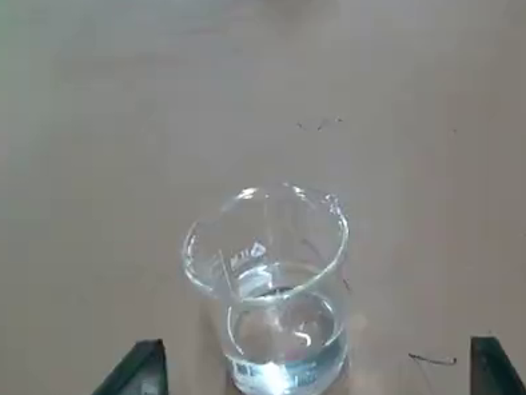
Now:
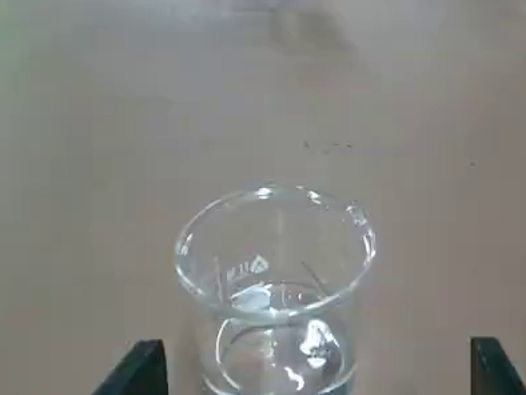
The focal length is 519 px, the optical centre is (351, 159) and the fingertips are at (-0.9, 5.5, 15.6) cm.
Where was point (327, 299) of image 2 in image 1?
[313, 278]
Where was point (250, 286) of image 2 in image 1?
[251, 268]
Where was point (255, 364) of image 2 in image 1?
[264, 332]
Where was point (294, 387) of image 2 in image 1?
[302, 345]
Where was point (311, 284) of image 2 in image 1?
[308, 258]
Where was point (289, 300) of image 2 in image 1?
[286, 277]
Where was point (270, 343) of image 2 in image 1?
[273, 315]
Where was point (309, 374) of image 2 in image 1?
[311, 334]
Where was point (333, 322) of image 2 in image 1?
[323, 293]
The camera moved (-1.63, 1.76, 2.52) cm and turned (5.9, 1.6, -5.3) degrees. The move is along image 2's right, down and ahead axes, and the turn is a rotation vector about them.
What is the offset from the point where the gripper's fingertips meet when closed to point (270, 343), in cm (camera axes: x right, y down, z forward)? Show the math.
Same point in image 1: (273, 315)
Lens distortion: small
With the camera's turn undone = (273, 315) rotated by (-5.9, -1.6, 5.3) degrees = (238, 367)
Shift in x = 238 − 270 = -32 px
Pixels from centre = 238 − 351 = -113 px
Depth = (focal length × move right − pixels from centre × move ahead) / shift = (519 × (-1.63) − (-113) × 2.52) / (-32) = (-845.97 − (-284.76)) / (-32) = -561.21 / (-32) = 17.5 cm
Right of the camera = (x − centre x) × depth / focal length = (270 − 351) × 17.5 / 519 = -2.7 cm
Down from the camera = (y − centre y) × depth / focal length = (343 − 159) × 17.5 / 519 = 6.2 cm
Offset = (right, down, depth) − fingertips = (-2.7, 6.2, 17.5) − (-0.9, 5.5, 15.6) = (-1.8, 0.7, 1.9) cm
Between the fingers? no
